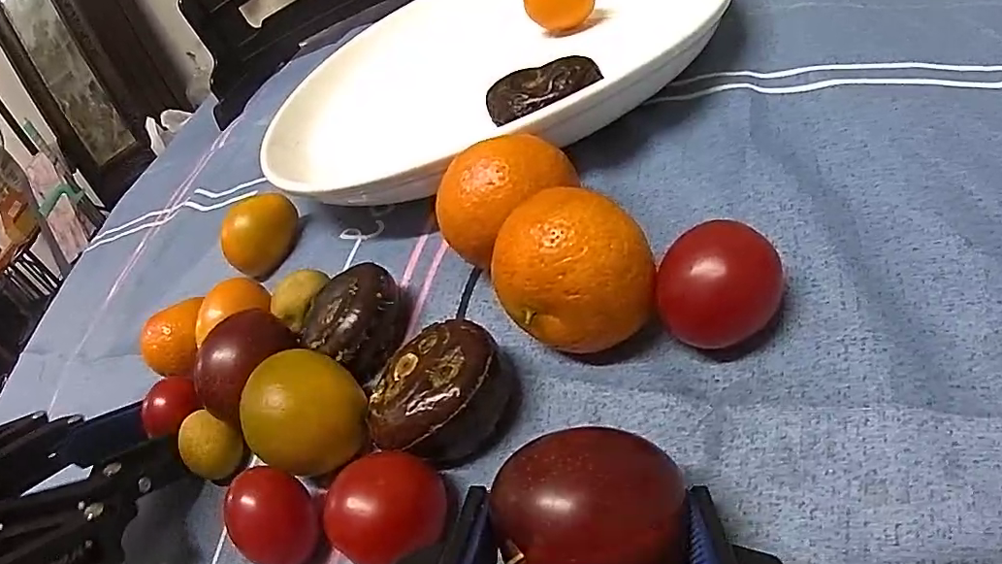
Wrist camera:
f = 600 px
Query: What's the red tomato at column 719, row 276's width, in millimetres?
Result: The red tomato at column 719, row 276: about 32 millimetres.
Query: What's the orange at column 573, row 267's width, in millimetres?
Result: The orange at column 573, row 267: about 43 millimetres.
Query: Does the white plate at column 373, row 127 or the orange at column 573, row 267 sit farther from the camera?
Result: The white plate is more distant.
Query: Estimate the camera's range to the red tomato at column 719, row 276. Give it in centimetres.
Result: Roughly 13.4 centimetres.
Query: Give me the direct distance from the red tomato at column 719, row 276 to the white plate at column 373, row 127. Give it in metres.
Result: approx 0.243 metres
